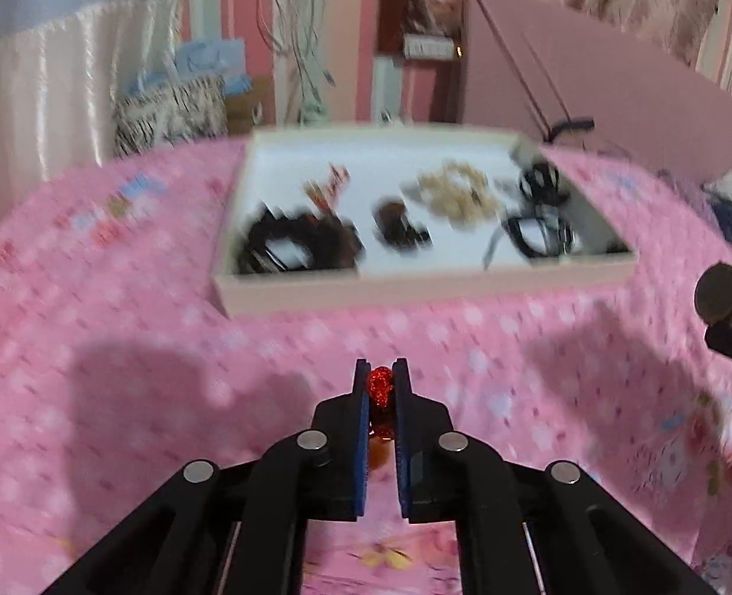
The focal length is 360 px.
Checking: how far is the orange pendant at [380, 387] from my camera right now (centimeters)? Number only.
10.8
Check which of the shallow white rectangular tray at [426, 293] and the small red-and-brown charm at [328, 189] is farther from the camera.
small red-and-brown charm
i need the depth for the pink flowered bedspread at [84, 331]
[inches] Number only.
7.9
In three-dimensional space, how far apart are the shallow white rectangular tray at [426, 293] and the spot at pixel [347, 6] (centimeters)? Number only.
94.2
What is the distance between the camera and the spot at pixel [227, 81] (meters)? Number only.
0.716
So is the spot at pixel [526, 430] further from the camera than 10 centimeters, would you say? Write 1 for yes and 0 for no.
1
